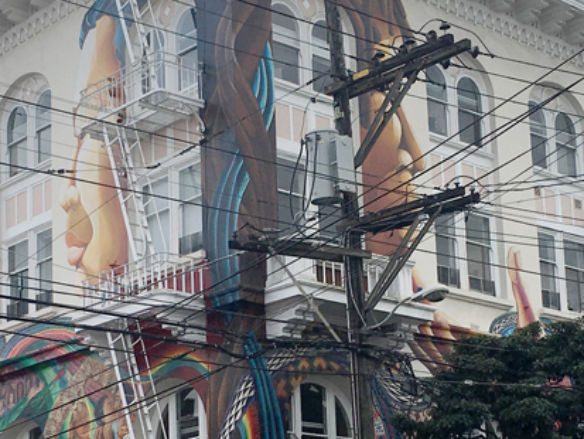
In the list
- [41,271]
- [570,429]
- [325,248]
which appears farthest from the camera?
[41,271]

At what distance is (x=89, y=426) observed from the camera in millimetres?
29176

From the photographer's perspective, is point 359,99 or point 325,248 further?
point 359,99

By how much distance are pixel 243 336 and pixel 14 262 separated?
8.26 meters

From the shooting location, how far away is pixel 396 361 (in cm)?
2744

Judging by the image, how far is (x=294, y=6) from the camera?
2917 cm

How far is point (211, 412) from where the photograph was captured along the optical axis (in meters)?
26.6

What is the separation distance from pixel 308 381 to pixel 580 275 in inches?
367

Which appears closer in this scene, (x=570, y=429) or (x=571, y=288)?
(x=570, y=429)

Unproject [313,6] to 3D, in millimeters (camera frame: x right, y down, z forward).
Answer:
(428, -4278, 29447)

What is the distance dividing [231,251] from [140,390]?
324 cm

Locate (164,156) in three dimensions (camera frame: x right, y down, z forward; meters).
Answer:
(-2.52, -1.24, 28.81)

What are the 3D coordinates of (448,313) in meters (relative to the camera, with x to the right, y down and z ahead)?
(3.23, 1.94, 29.81)

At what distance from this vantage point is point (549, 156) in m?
34.3

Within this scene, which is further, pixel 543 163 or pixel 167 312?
pixel 543 163

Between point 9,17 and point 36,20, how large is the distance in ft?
2.57

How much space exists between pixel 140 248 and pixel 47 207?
4.27 metres

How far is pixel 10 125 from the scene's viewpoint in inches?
1325

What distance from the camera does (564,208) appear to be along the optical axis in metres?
34.2

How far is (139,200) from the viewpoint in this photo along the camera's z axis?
28.6 metres

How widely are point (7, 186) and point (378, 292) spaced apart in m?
13.9

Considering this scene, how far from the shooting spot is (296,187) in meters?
27.3

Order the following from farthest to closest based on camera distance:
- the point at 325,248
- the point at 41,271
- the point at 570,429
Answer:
1. the point at 41,271
2. the point at 570,429
3. the point at 325,248
